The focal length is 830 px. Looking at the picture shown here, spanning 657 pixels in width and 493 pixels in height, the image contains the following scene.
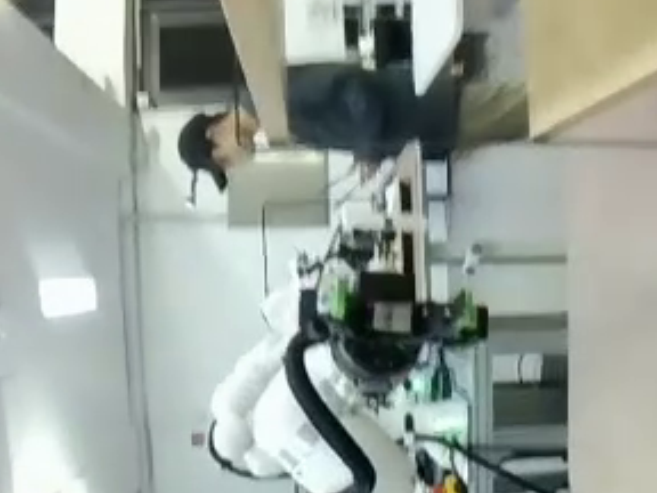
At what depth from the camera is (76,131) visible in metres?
4.496

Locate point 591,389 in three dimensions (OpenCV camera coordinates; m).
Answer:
(0.300, 0.157, 0.888)

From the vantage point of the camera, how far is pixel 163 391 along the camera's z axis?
5.403m

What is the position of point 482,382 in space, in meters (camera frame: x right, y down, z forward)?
(0.415, 0.360, 2.152)

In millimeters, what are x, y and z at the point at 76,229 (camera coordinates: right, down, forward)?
(-1405, -119, 4441)

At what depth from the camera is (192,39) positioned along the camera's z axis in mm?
5096

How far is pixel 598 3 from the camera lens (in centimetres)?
40.1

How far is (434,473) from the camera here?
238.0 cm

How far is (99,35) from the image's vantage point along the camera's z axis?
4865mm

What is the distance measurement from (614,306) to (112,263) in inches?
178.71

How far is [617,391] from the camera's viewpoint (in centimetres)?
81.0

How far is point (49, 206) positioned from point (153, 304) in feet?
5.011

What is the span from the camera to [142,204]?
534.0 centimetres

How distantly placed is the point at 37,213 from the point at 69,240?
0.424 meters

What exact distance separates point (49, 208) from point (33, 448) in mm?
1212

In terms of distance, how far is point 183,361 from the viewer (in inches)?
212.98

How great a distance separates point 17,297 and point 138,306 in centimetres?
184.4
